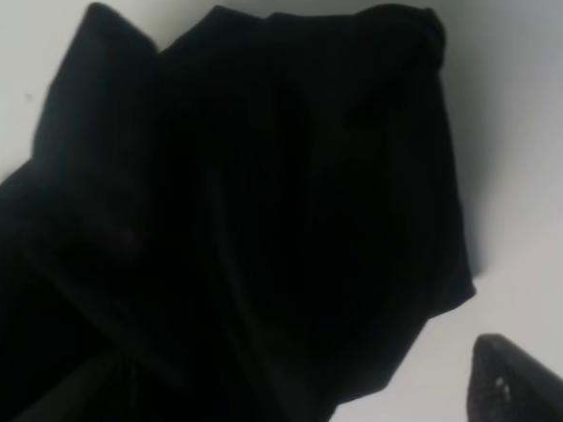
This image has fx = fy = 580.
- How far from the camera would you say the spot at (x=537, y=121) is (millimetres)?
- ~269 mm.
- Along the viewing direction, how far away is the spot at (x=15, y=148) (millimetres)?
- ~269 mm.
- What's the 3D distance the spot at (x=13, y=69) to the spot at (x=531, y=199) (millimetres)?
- ~244 mm.
